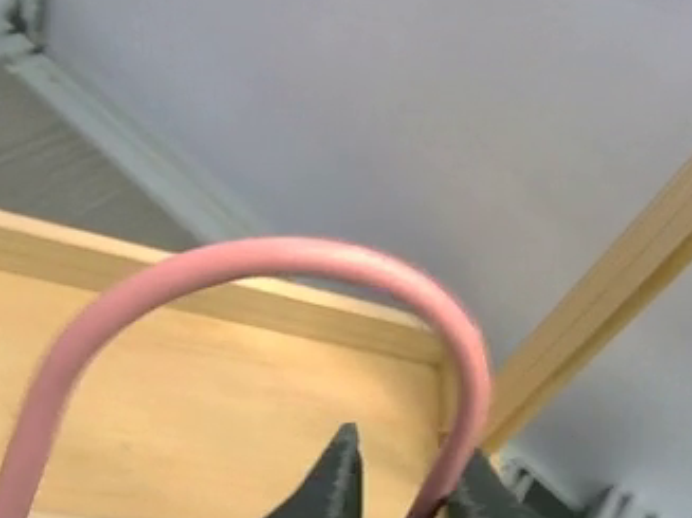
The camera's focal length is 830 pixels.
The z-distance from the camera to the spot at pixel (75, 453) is 56.7 centimeters.
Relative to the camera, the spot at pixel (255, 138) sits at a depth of 78.9 centimeters.
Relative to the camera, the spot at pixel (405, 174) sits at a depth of 71.3 centimeters.
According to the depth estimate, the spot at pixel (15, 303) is 62.7 centimeters from the camera.
